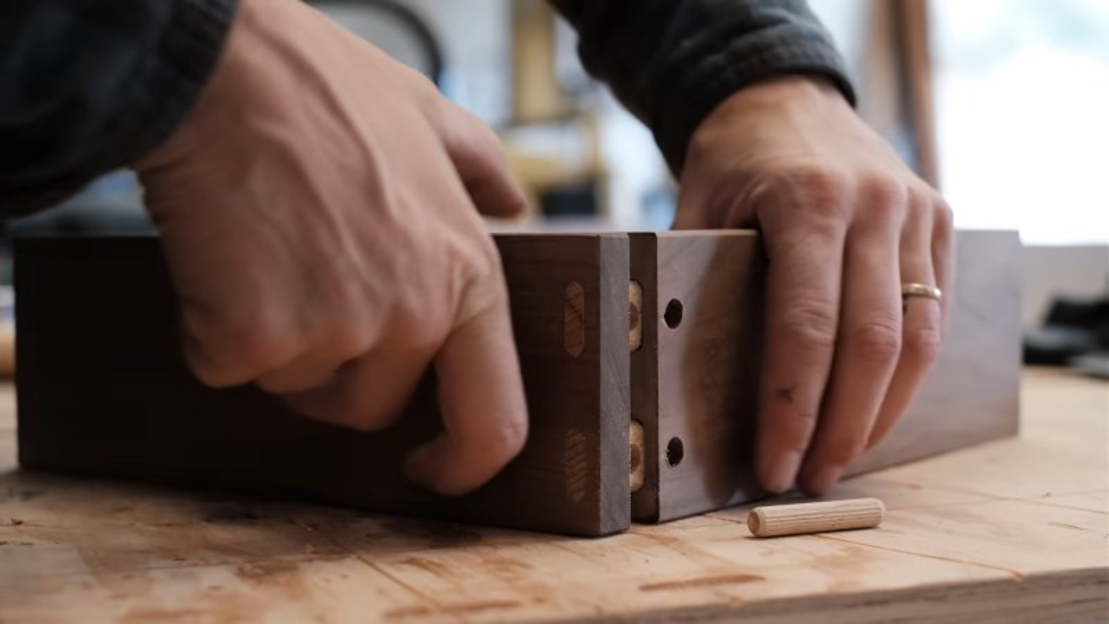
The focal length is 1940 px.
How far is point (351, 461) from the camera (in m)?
0.57
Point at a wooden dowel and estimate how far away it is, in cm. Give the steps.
Pixel: (815, 517)
Edges: (747, 523), (885, 510)
Apparent size = √((885 - 747)² + (523 - 510)²) = 139 px
Real size ≈ 3.8 cm
Distance from the camera = focal length × real size / apparent size = 1940 × 3.8 / 139 = 53.0 cm
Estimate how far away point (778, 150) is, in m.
0.61
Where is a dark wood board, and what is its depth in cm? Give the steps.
Pixel: (277, 451)
Edges: (20, 372), (627, 413)
Apparent size = √((627 - 20)² + (413 - 372)²) = 608 px
Real size ≈ 18.7 cm
Distance from the camera = focal length × real size / apparent size = 1940 × 18.7 / 608 = 59.7 cm
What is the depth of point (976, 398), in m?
0.71
